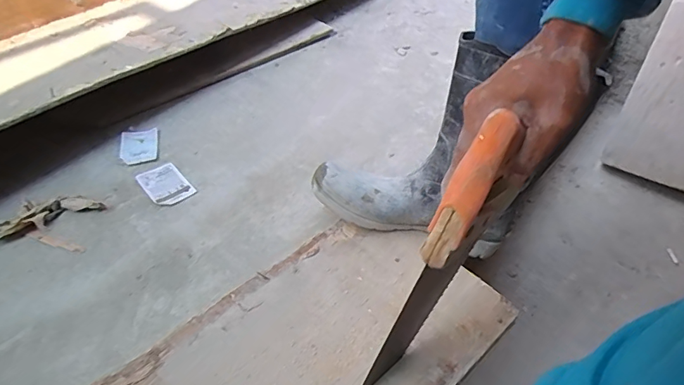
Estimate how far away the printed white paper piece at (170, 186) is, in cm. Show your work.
Edges: (135, 177), (197, 191)
True size: about 9.7 cm
Size in the image = sqrt((197 - 135)^2 + (191 - 177)^2) = 64 px
Focal length: about 450 px
Depth = focal length * true size / size in the image = 450 * 9.7 / 64 = 68.2 cm
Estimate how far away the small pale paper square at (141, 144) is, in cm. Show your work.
Edges: (119, 147), (158, 147)
True size: about 6.5 cm
Size in the image = 158 - 119 = 39 px
Depth = focal length * true size / size in the image = 450 * 6.5 / 39 = 75.0 cm
